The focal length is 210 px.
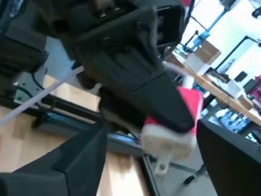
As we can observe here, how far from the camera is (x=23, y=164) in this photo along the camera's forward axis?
1.159 feet

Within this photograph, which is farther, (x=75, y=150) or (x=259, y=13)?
(x=259, y=13)

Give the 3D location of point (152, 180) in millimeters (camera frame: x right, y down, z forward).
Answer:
(55, 201, 502)

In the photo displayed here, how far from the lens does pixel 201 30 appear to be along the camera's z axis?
12.769 ft

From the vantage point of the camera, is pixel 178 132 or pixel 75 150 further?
pixel 178 132

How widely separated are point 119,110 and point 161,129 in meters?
0.054

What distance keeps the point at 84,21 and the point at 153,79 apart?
0.176 feet

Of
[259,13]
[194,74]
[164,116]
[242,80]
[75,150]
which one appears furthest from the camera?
[259,13]

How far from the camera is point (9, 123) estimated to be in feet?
1.312

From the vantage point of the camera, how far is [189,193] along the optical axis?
2023mm

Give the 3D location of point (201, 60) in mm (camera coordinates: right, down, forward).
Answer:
(403, -210, 1146)

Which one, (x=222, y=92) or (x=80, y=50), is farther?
(x=222, y=92)

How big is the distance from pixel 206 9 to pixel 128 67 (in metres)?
4.336

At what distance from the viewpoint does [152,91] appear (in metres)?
0.120

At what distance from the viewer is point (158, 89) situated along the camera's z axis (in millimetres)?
121

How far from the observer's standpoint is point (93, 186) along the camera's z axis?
0.084 meters

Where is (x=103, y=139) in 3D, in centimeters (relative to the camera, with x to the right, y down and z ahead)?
(-1.2, 1.9, 9.4)

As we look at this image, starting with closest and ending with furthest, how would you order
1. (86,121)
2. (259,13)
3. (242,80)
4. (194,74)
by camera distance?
(86,121) < (194,74) < (242,80) < (259,13)

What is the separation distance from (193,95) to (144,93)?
3.3 cm

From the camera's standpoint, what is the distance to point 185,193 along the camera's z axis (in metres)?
1.980

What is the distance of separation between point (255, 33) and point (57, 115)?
475.1 cm

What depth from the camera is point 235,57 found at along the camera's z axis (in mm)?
3875

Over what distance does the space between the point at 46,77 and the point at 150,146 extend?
0.537m
